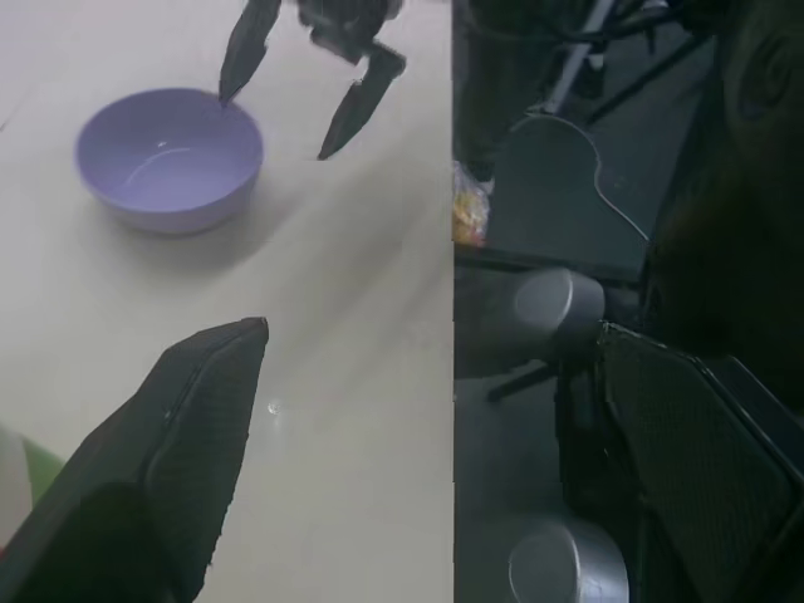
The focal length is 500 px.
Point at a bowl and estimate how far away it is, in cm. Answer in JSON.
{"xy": [171, 160], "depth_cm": 38.5}
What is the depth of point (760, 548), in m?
0.061
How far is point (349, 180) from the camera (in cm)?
42.0
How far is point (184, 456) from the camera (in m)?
0.064
